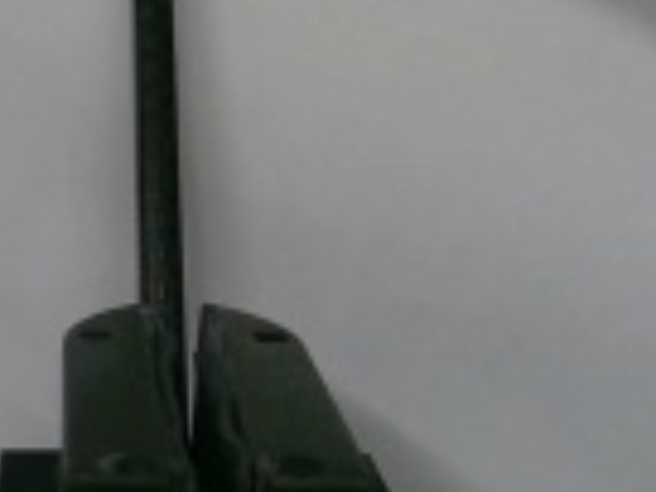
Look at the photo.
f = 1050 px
Which is farther out, the spot at 166,369 or the spot at 431,205?
Answer:
the spot at 431,205
Find the distance between the spot at 200,156 and the spot at 431,205. (Unit: centimeters)
Answer:
3.0 centimetres
Is the separation between the thin black chopstick at pixel 151,26 and the camera under 8 centimetres? (yes/no)
Answer:
no
From the camera, how far is the spot at 127,21 (centimeters)?
Answer:
14.6 centimetres
Give me the depth of the spot at 79,2. (Unit: centimeters)
Answer:
14.7 centimetres
